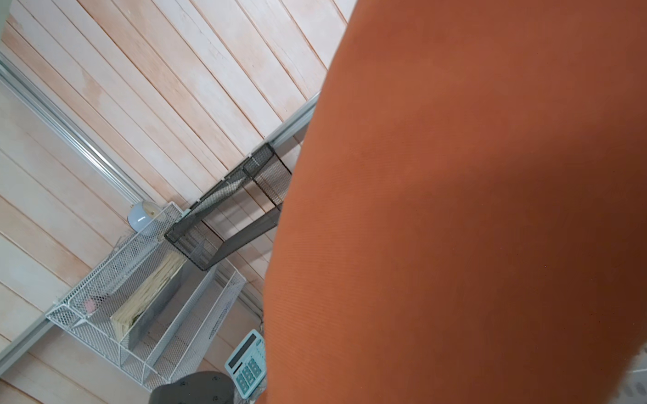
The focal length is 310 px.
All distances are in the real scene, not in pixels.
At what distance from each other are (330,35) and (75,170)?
732 mm

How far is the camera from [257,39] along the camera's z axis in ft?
1.98

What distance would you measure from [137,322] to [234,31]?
60.2 centimetres

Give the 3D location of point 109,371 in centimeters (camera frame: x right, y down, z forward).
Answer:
(-48.1, 35.6, 68.6)

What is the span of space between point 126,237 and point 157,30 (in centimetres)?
48.2

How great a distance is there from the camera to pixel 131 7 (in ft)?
2.08

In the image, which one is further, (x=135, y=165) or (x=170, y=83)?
(x=135, y=165)

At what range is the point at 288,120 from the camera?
654mm

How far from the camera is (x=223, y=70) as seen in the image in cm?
65.1

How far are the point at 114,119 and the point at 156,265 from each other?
351 millimetres

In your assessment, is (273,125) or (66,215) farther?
(66,215)

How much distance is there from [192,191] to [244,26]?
41.7 cm

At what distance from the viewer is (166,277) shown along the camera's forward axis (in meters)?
0.76

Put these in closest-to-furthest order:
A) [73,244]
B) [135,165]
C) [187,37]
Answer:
[187,37] < [73,244] < [135,165]

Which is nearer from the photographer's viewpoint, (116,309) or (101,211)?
(116,309)

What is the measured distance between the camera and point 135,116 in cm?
76.5

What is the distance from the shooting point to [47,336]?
645 mm

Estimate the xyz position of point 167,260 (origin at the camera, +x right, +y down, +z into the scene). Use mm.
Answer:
(-393, 141, 785)

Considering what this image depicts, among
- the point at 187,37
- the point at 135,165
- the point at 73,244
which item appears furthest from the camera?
the point at 135,165

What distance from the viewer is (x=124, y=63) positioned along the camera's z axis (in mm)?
700

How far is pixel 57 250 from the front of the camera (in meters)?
0.73

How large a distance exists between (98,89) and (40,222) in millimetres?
318

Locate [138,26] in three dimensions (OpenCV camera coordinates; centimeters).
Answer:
(-36.9, -32.7, 65.0)
